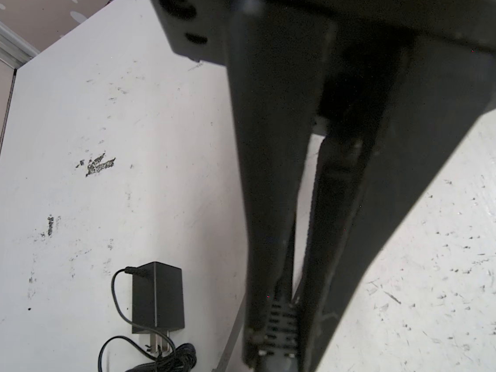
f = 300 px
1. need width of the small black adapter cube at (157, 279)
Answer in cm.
About 3.9 centimetres
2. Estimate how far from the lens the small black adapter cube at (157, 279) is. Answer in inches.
About 9.2 inches
